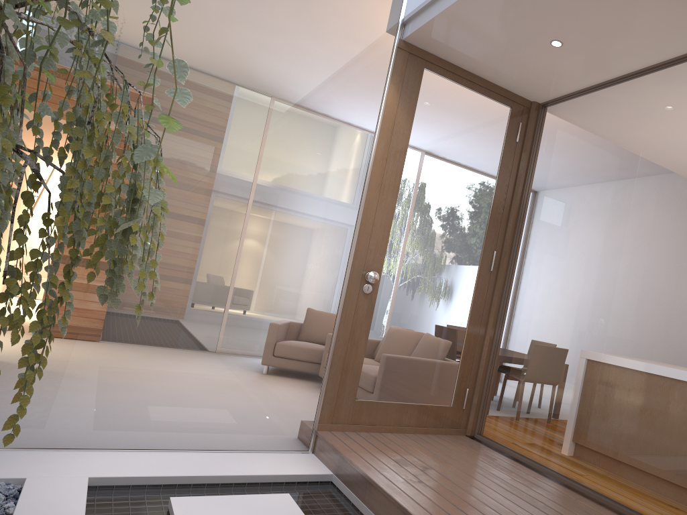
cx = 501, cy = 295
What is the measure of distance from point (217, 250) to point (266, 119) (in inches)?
30.3

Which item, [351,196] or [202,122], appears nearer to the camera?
[202,122]

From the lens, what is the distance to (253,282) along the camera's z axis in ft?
10.3

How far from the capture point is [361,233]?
3476mm

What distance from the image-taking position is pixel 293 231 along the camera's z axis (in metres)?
3.25

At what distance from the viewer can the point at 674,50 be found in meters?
3.08

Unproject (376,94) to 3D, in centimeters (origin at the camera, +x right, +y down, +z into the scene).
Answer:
(-80, -123, 347)

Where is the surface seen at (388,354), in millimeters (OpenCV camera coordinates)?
(-728, 381, 3653)

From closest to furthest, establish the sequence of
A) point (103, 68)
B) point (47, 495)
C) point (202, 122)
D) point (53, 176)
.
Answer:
1. point (103, 68)
2. point (47, 495)
3. point (53, 176)
4. point (202, 122)

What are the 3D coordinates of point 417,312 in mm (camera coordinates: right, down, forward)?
(-561, 110, 3748)

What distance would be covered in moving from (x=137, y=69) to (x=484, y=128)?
80.1 inches

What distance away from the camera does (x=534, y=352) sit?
12.1 ft

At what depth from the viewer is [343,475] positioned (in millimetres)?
2986

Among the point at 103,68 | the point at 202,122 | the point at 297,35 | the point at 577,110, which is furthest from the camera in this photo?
the point at 577,110

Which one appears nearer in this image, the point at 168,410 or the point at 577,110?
the point at 168,410

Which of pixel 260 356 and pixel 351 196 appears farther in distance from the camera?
pixel 351 196

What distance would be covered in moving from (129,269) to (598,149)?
2.91 m

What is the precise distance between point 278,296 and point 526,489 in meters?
1.77

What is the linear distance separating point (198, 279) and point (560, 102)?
2555 mm

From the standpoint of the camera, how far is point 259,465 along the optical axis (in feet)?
9.88

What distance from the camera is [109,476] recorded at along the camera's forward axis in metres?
2.51

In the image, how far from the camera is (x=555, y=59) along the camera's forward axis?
135 inches

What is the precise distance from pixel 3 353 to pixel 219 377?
35.9 inches
